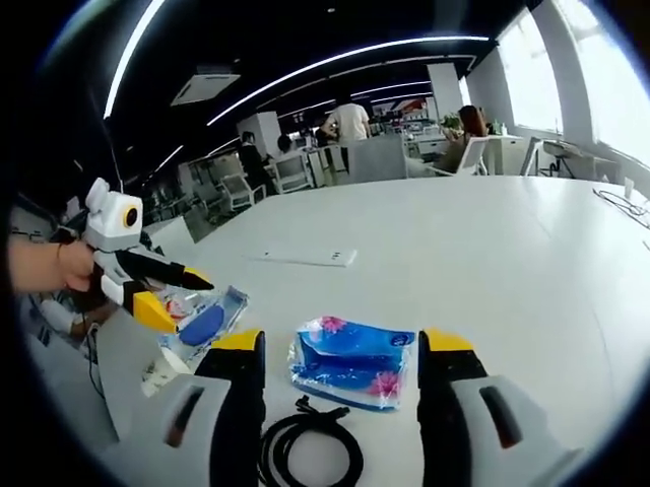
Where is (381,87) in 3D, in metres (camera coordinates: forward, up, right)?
(4.804, 4.104, 1.245)

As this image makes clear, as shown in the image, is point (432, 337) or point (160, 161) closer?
point (432, 337)

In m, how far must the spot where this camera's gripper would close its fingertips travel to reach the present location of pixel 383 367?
0.115

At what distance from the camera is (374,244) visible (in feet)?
1.546

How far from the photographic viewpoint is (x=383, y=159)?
1.520 metres

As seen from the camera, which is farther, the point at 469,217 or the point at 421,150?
the point at 421,150

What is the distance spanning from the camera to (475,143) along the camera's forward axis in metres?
1.319

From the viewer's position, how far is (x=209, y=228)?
4.010 metres

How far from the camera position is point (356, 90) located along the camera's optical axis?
16.415 feet

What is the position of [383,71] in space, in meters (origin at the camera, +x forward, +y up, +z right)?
(4.409, 4.428, 1.265)

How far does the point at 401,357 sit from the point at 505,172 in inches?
129.42

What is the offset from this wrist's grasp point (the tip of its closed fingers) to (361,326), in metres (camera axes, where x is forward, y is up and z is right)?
(0.142, -0.066, 0.022)

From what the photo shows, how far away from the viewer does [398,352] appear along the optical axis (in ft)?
0.624

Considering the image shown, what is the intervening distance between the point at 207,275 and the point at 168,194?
566.9 cm

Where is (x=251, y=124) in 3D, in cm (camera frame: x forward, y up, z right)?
(526.2, 324.3, -246.0)

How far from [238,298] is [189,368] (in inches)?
6.55

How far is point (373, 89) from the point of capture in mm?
4894

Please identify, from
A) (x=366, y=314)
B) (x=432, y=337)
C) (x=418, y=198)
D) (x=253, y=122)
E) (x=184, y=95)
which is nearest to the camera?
(x=432, y=337)

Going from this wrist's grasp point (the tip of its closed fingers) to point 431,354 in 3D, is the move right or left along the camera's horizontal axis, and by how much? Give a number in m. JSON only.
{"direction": "right", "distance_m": 0.029}

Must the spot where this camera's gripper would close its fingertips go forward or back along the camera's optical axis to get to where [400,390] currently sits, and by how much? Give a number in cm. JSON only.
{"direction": "forward", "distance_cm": 4.9}

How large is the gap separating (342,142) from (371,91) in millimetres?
3770

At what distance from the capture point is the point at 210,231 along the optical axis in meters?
3.832

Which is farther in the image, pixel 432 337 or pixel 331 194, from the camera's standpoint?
pixel 331 194

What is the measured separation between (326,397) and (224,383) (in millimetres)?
194

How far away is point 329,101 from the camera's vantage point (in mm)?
5091

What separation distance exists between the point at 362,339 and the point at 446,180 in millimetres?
749

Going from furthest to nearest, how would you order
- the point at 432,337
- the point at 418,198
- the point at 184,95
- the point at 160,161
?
the point at 160,161 > the point at 184,95 > the point at 418,198 > the point at 432,337
